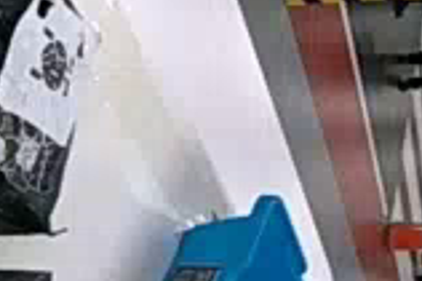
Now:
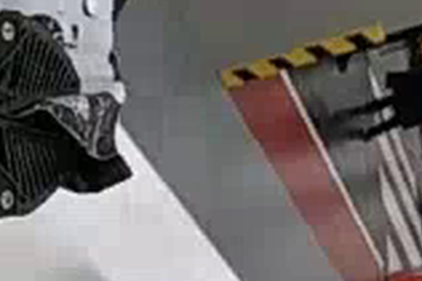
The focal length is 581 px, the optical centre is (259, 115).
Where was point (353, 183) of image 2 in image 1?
[380, 129]
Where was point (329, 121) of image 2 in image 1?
[373, 63]
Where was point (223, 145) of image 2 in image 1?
[270, 61]
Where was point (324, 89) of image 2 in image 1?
[376, 30]
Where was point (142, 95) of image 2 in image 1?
out of view
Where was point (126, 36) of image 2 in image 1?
out of view
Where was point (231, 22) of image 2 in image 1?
out of view
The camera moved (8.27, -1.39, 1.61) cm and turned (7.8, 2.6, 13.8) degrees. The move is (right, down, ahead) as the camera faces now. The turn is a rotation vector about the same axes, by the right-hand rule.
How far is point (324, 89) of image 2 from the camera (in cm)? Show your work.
In image 1: (376, 30)
Lens distortion: small
Corrected for the turn = (376, 30) rotated by (-7.8, -2.6, -13.8) degrees = (334, 88)
Parallax in x = 334 - 324 = 10 px
Pixels from centre = 334 - 259 = 75 px
Depth = (focal length * move right - pixels from centre * move ahead) / parallax = (581 * 8.27 - 75 * 1.61) / 10 = (4804.87 - 120.75) / 10 = 4684.12 / 10 = 468.4 cm
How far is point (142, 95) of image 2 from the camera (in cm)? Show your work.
In image 1: out of view, so can't triangulate
Depth by eye ≈ 210.4 cm
